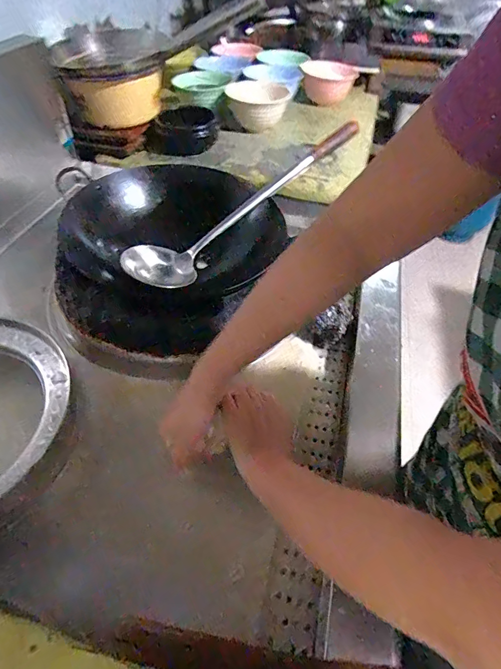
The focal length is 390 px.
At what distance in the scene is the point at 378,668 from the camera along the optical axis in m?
0.31

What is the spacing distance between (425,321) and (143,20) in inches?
55.56

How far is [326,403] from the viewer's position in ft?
1.81

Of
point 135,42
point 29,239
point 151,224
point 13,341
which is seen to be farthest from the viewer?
point 135,42

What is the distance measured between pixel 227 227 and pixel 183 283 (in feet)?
0.40

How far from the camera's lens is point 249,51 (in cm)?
125.0

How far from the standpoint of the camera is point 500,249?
231mm

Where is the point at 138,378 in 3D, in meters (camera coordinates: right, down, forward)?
(-0.158, 0.062, 0.547)

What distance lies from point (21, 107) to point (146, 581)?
0.85 meters

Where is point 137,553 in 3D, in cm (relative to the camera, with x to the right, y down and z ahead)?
(-12.2, 23.5, 41.7)

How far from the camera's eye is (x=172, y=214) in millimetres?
674

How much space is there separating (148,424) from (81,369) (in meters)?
0.14

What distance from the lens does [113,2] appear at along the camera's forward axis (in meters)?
1.01

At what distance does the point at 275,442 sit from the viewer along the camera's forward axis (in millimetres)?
508

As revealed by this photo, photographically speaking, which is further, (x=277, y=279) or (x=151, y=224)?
(x=151, y=224)

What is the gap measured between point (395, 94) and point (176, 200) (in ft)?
4.23

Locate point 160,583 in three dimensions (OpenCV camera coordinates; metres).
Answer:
(-0.093, 0.257, 0.400)

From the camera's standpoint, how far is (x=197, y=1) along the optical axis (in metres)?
1.37

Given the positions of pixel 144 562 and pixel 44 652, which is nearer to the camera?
pixel 44 652

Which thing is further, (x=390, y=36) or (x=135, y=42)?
(x=390, y=36)

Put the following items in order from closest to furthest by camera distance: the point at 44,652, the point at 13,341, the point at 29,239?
1. the point at 44,652
2. the point at 13,341
3. the point at 29,239

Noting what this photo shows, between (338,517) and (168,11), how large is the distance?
1.54 m

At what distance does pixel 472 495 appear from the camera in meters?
0.36
